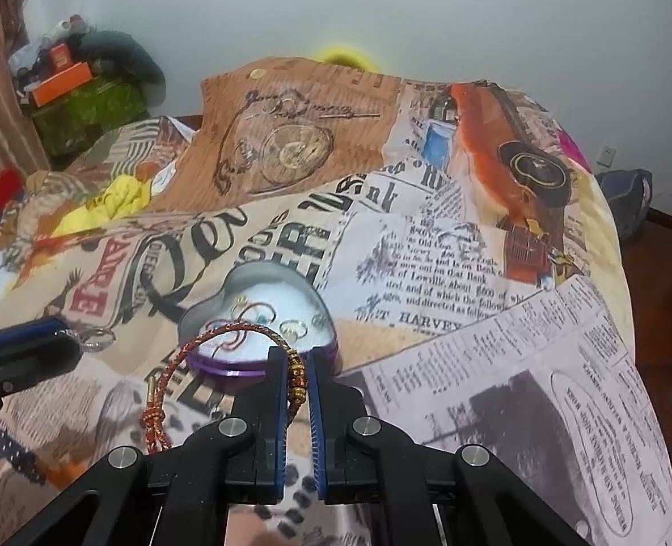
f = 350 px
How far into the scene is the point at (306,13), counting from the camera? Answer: approx. 1.094 meters
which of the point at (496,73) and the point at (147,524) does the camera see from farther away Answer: the point at (496,73)
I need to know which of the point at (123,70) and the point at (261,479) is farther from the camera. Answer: the point at (123,70)
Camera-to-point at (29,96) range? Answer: approx. 0.967 meters
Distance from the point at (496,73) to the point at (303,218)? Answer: approx. 1.267 meters
